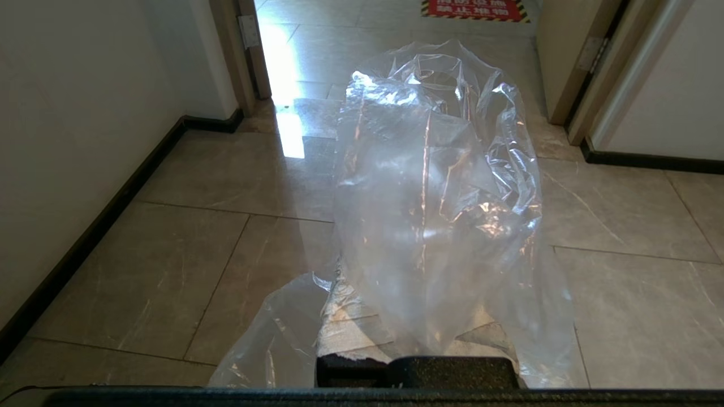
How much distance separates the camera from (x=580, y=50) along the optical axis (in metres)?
1.12

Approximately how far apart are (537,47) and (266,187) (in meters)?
1.52

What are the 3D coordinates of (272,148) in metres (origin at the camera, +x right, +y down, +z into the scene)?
(-0.299, -0.191, 1.233)

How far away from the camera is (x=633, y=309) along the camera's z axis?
82.9 cm

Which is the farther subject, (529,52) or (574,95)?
(529,52)

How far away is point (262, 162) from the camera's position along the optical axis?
1181 mm

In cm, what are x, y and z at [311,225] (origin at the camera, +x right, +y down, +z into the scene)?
(-13.7, 5.2, 100.0)

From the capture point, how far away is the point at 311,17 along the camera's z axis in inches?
80.64

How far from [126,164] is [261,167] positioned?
1.222 feet

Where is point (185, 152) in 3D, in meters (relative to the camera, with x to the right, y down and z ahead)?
(-0.584, -0.178, 1.217)

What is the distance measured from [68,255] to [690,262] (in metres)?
1.54

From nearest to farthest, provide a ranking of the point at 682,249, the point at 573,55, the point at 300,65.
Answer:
1. the point at 682,249
2. the point at 573,55
3. the point at 300,65

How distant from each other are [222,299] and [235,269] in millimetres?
83

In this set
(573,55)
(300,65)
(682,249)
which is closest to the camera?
(682,249)

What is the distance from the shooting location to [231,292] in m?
0.86

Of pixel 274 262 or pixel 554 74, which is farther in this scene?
pixel 554 74

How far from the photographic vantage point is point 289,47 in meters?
1.78

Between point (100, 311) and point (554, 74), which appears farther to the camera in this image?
point (554, 74)

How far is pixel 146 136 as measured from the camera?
1114 mm

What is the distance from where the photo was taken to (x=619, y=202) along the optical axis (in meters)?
1.06

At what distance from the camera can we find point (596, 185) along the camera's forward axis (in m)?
1.10

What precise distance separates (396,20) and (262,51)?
40.89 inches

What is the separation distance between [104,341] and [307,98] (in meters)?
1.04
